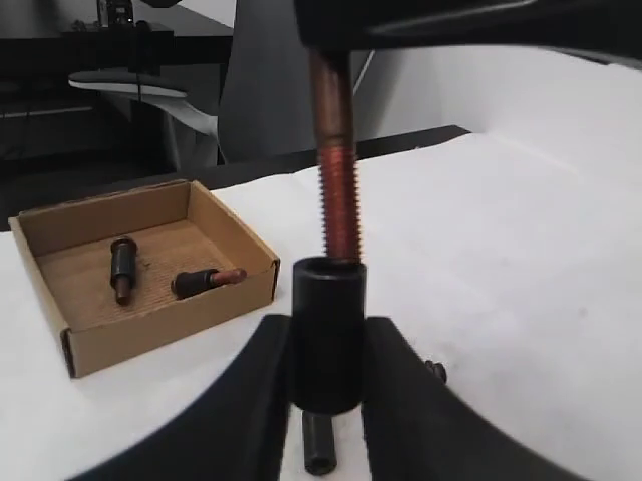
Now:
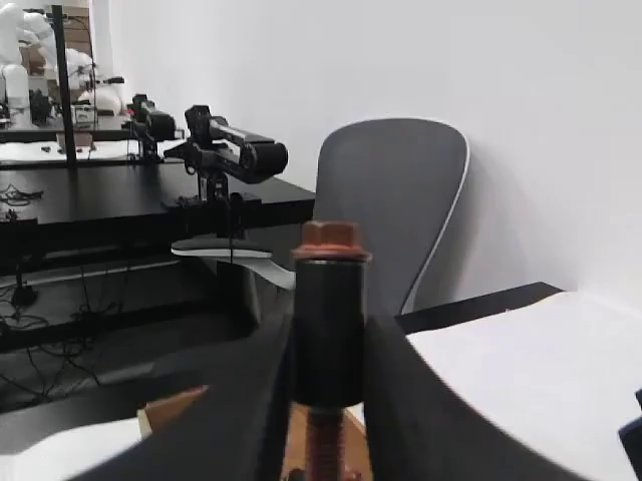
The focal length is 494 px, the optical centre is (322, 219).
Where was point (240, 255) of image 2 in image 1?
[150, 92]
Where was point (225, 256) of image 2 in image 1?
[132, 92]
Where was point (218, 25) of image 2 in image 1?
out of view
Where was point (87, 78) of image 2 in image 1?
out of view
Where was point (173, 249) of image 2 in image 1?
[70, 80]
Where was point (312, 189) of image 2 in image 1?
[229, 24]
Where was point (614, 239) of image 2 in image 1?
[528, 81]
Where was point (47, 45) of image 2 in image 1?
out of view
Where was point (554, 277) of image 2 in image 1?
[466, 120]
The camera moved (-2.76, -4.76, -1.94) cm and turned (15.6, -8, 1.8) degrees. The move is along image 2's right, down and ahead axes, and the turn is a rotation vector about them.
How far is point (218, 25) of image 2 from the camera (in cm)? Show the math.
In image 1: out of view, so can't triangulate
Estimated depth ~ 203.9 cm
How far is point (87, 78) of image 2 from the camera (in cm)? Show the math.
In image 1: out of view, so can't triangulate
Estimated depth ~ 268.8 cm
